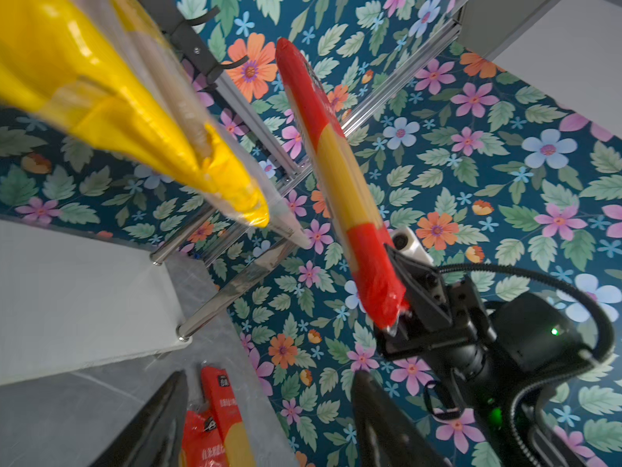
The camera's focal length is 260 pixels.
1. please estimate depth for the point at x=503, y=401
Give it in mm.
Roughly 292 mm from the viewpoint.
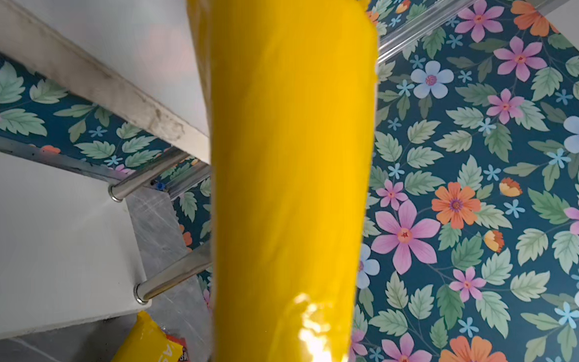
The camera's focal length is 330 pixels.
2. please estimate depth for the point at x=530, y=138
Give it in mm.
Roughly 688 mm from the viewpoint.
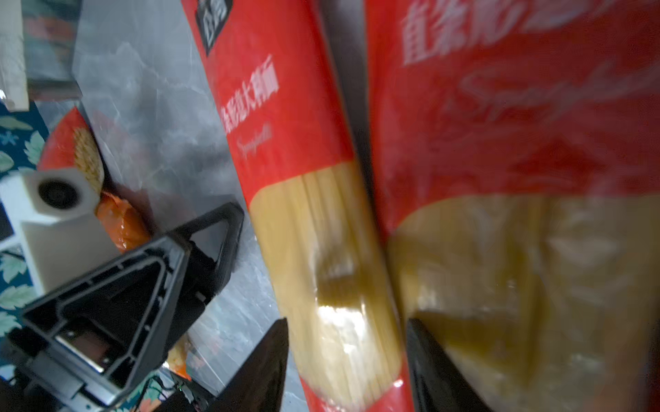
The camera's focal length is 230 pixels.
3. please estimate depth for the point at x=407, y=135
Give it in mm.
Roughly 72 mm from the viewpoint.
